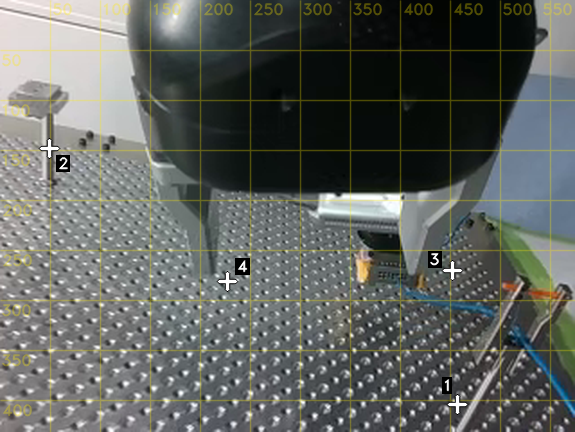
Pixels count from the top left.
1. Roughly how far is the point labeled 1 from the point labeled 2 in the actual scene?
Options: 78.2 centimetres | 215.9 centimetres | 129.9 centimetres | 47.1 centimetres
47.1 centimetres
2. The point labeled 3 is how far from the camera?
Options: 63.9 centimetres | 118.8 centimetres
63.9 centimetres
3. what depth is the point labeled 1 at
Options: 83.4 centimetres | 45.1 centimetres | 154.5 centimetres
45.1 centimetres
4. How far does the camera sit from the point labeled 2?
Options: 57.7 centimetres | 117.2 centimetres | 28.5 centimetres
57.7 centimetres
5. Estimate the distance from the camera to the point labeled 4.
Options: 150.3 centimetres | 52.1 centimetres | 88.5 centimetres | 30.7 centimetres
52.1 centimetres
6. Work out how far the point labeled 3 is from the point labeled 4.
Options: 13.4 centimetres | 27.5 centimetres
27.5 centimetres
